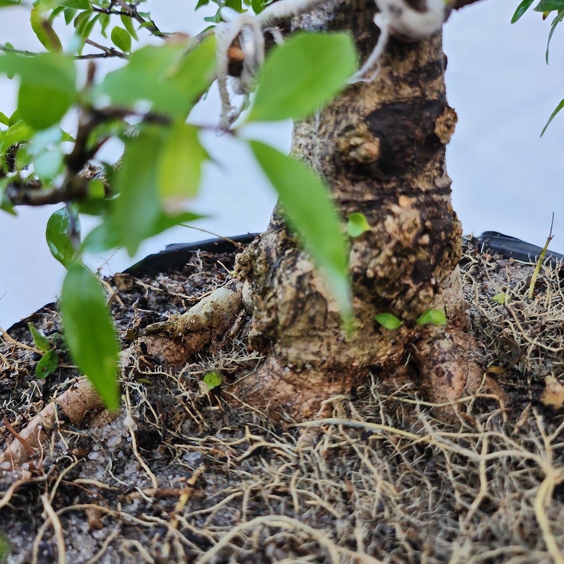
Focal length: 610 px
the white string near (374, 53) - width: 0.1 inches
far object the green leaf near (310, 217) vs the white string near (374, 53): the white string
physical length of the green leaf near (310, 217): 1.4 inches
